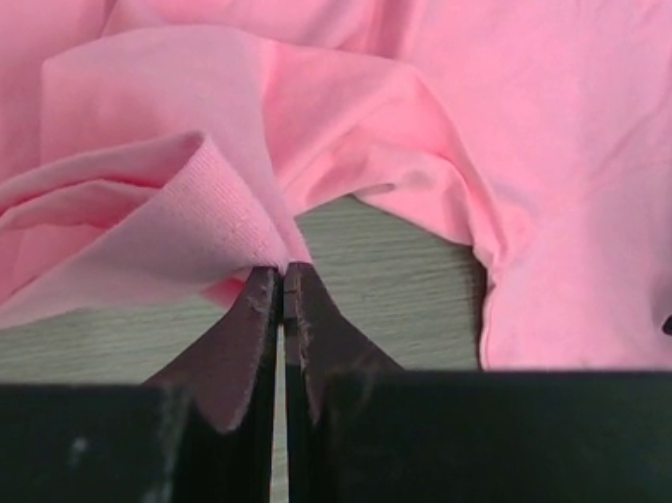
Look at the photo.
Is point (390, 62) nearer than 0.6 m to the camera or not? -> Yes.
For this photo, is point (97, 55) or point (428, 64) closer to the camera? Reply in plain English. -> For point (97, 55) versus point (428, 64), closer to the camera is point (97, 55).
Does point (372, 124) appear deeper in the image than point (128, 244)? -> Yes.
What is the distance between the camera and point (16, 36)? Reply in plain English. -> The camera sees point (16, 36) at a depth of 0.264 m.
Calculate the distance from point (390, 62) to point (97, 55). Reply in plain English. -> The real-world distance between point (390, 62) and point (97, 55) is approximately 0.144 m.
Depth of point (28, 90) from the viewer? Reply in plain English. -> Point (28, 90) is at a depth of 0.268 m.
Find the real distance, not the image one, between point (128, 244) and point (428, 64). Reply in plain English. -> The estimated distance from point (428, 64) to point (128, 244) is 0.237 m.
